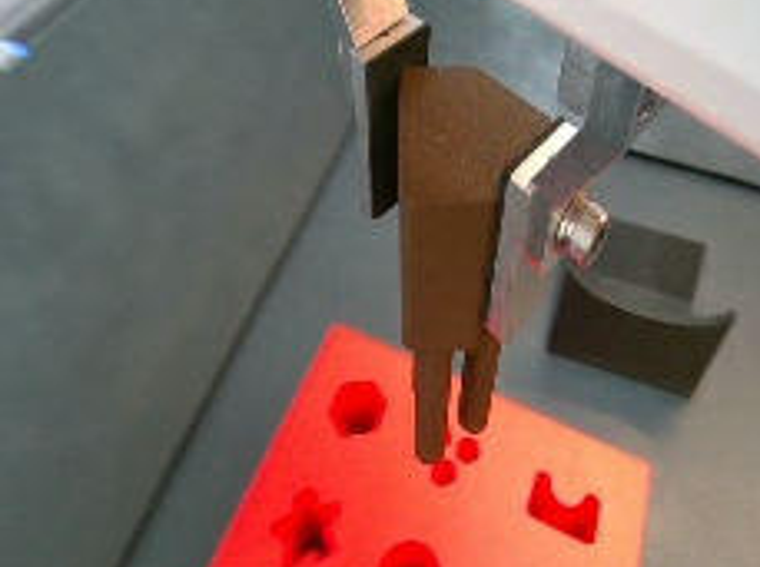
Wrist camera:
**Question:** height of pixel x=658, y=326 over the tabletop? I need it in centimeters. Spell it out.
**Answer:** five centimetres

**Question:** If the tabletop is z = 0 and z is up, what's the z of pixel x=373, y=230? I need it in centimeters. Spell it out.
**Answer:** zero centimetres

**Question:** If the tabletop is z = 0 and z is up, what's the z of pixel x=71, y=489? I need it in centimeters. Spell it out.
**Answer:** four centimetres

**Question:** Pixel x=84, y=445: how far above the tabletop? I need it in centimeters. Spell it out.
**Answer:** five centimetres

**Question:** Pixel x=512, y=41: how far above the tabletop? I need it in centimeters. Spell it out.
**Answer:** three centimetres

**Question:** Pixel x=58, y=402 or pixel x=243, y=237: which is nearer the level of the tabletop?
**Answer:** pixel x=243, y=237

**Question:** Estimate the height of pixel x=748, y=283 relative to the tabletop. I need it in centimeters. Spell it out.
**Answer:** zero centimetres

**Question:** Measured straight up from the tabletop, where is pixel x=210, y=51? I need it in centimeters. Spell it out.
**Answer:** eleven centimetres

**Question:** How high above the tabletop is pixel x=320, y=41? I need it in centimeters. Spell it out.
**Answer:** six centimetres

